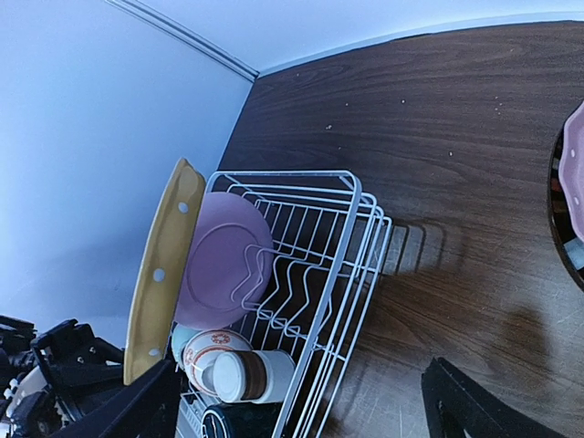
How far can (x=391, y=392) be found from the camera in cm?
29.3

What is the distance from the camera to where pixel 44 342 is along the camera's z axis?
195 mm

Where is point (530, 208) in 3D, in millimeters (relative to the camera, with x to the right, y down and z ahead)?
(232, -8, 246)

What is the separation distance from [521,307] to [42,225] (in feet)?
2.82

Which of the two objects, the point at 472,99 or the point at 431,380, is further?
the point at 472,99

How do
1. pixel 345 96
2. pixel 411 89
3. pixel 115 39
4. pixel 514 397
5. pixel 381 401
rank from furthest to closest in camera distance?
1. pixel 115 39
2. pixel 345 96
3. pixel 411 89
4. pixel 381 401
5. pixel 514 397

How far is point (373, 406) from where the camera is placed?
30.0 centimetres

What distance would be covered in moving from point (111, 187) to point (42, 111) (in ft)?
0.84

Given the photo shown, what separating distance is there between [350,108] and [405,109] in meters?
0.11

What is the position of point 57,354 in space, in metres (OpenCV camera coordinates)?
(-0.217, 0.125, 0.204)

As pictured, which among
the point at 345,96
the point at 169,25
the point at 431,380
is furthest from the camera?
the point at 169,25

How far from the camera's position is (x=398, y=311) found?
1.059 ft

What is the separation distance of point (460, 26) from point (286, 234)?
42.9cm

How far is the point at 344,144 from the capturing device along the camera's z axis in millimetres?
464

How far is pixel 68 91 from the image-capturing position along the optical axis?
0.54m

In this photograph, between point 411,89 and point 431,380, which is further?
point 411,89

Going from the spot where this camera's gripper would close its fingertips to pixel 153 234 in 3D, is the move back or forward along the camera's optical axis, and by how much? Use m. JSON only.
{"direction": "forward", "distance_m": 0.067}

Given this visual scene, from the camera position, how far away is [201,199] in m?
0.19

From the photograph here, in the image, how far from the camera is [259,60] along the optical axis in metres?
0.74

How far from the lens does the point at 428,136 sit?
35.8 cm

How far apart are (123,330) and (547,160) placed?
928 mm

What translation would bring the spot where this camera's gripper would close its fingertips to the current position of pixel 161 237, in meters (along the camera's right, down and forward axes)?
(-0.076, -0.043, 0.069)

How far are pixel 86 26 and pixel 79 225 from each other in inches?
19.04

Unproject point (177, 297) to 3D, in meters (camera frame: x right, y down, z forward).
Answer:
(-0.069, 0.047, 0.168)

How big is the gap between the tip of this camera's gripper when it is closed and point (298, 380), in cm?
20.7

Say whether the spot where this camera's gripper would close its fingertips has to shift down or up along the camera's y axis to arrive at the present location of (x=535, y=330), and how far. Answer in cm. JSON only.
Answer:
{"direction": "down", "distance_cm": 4.9}

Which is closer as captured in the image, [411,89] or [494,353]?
[494,353]
